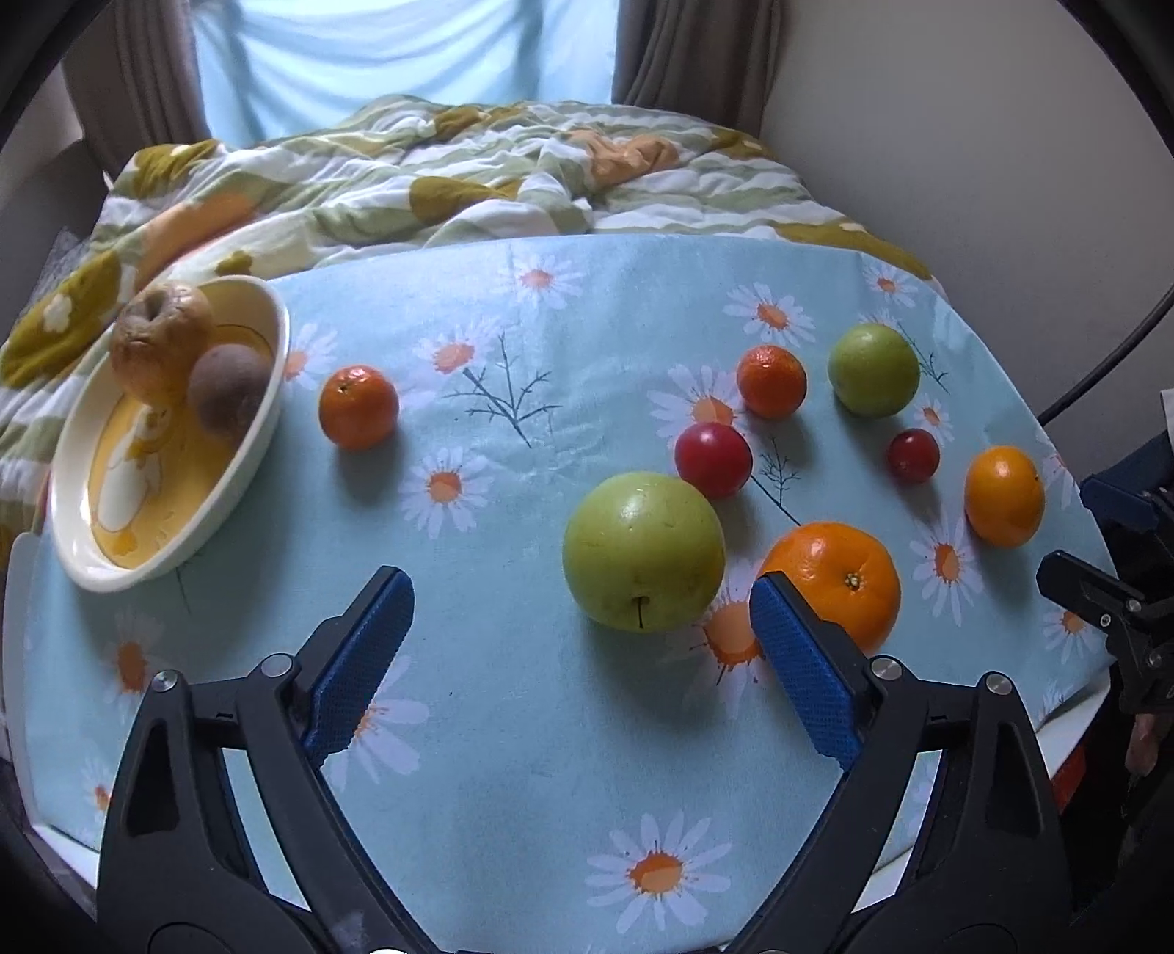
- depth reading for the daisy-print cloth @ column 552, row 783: 12.7 cm.
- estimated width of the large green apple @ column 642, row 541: 5.1 cm.
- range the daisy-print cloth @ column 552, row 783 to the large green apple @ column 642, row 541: 9.4 cm.
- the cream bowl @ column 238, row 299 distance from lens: 20.5 cm.
